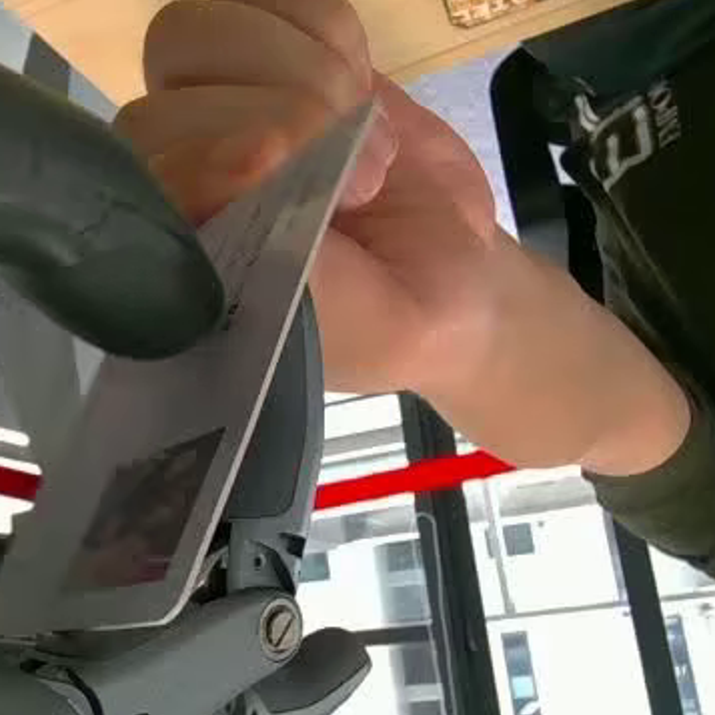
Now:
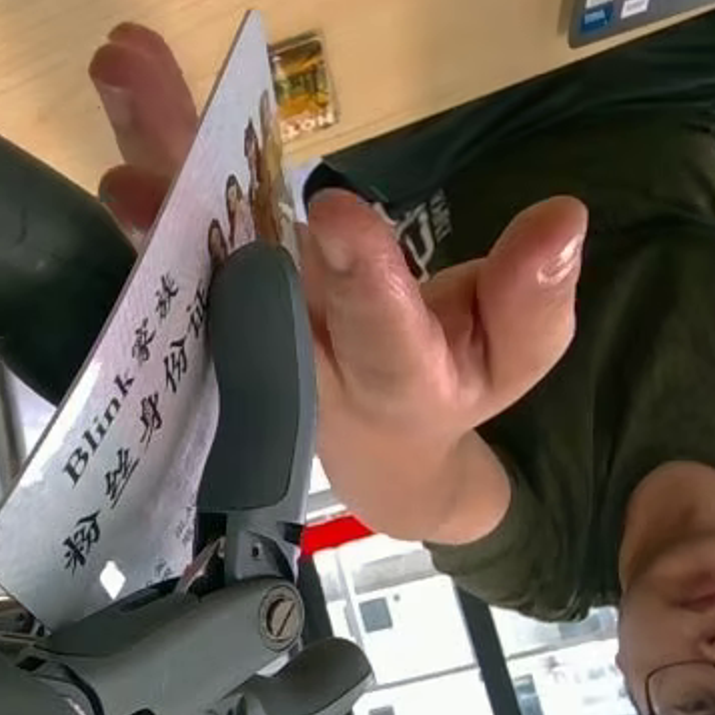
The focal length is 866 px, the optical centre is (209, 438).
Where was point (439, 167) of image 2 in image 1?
[662, 52]
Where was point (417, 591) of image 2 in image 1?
[564, 520]
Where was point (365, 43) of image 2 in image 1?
out of view
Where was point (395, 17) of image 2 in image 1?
out of view
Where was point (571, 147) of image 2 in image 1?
out of view
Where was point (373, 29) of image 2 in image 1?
out of view
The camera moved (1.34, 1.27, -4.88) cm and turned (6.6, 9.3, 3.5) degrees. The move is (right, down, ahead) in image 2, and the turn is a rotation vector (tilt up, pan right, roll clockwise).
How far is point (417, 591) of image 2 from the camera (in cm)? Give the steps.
Match in image 1: (564, 520)
Lens distortion: small
With the camera's turn undone = (564, 520) rotated by (-6.6, -9.3, -3.5) degrees = (420, 598)
Disparity in y = 598 − 591 = 7 px, too small to triangulate
Estimated depth ≈ 349.2 cm
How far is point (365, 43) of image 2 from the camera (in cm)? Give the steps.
Match in image 1: out of view, so can't triangulate
Estimated depth ≈ 50.1 cm
